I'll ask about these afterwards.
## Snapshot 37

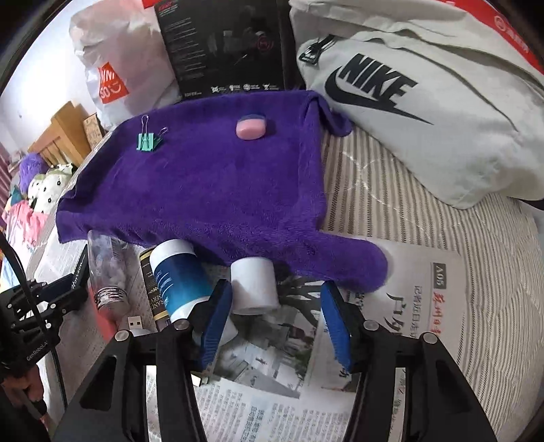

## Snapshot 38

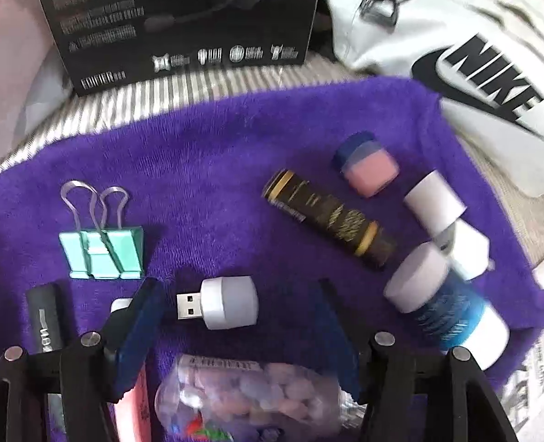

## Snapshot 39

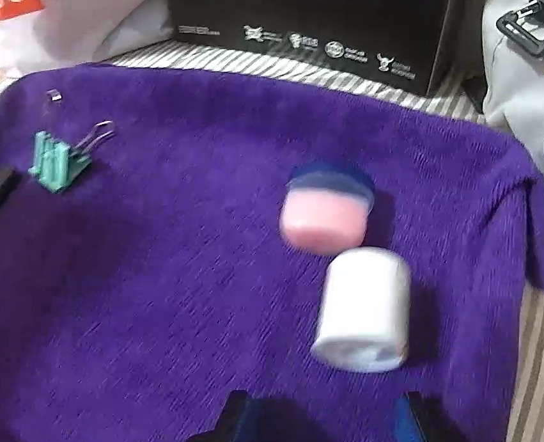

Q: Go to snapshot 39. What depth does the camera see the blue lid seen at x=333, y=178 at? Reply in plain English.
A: About 16 cm from the camera.
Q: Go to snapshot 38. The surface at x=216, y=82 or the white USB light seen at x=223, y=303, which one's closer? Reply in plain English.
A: The white USB light seen at x=223, y=303, it seems.
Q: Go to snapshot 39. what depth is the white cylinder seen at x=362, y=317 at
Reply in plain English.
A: I'd estimate 11 cm.
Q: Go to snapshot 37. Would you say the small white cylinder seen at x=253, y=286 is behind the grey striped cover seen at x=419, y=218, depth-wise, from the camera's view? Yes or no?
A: No.
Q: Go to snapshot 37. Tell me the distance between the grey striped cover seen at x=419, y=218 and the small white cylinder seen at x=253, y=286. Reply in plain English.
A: approx 16 cm
